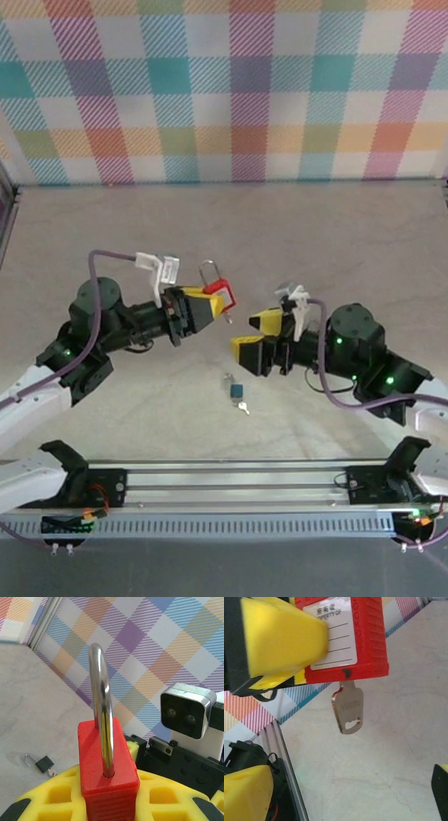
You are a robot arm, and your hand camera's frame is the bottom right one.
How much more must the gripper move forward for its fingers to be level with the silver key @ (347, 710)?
2.3 cm.
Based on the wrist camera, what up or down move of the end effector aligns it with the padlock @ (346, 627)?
Up: 6.0 cm.
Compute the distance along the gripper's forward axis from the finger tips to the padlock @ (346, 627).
2.4 cm.
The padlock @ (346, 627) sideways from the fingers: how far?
Left: 0.3 cm.
